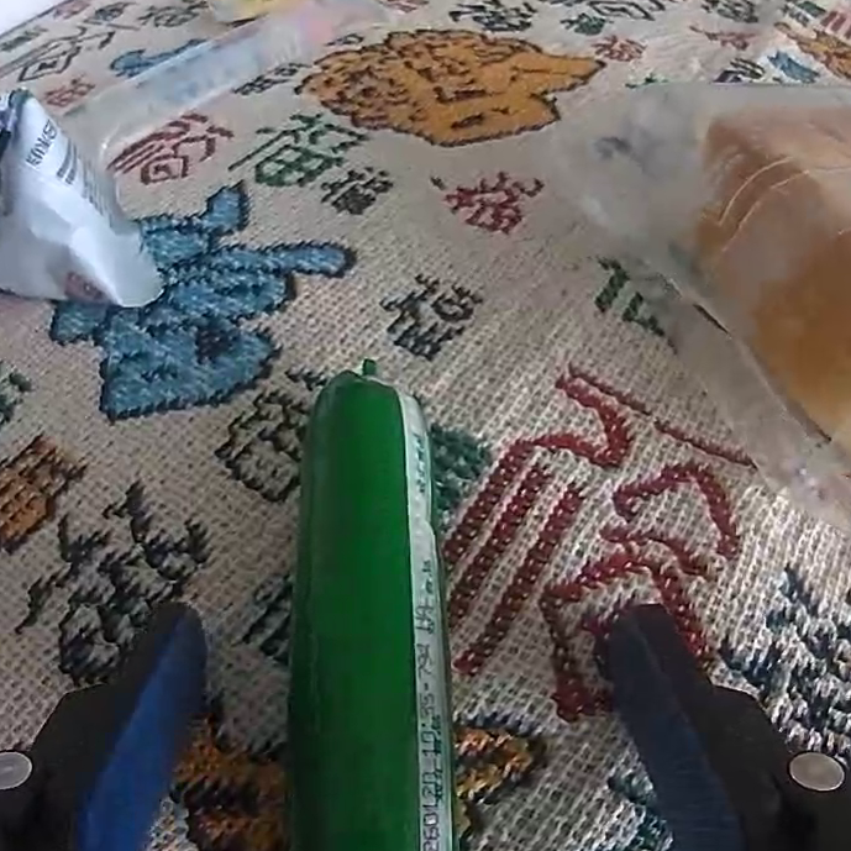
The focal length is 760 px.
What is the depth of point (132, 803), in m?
0.076
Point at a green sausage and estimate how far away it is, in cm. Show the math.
Location: (369, 657)
Edges: (289, 672), (448, 672)
Apparent size = 448 - 289 = 159 px
Actual size: about 2.2 cm
Depth = focal length * actual size / apparent size = 760 * 2.2 / 159 = 10.5 cm
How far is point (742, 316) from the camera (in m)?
0.128
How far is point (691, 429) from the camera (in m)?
0.147
